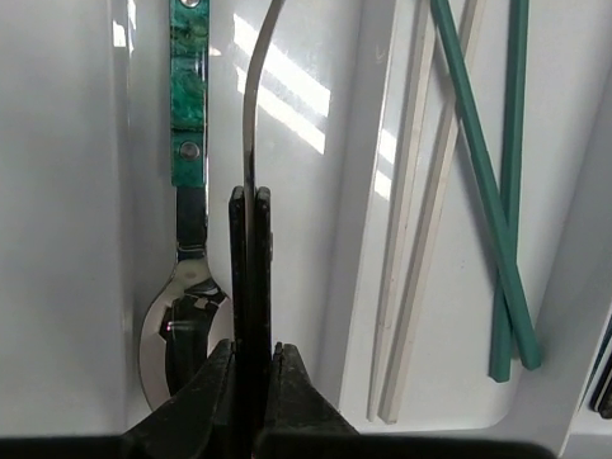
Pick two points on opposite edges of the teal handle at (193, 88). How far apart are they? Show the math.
Actual size ≈ 1.1 cm
Opposite edges: (170, 88), (206, 88)
Apparent size = 206 - 170 = 36 px
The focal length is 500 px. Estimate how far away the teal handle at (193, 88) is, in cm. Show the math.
Depth = focal length · actual size / apparent size = 500 · 1.1 / 36 = 15.3 cm
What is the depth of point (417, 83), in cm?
17.8
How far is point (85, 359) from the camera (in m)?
0.200
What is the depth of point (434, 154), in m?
0.190
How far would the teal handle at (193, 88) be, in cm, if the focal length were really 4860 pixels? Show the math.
Depth = focal length · actual size / apparent size = 4860 · 1.1 / 36 = 148.5 cm
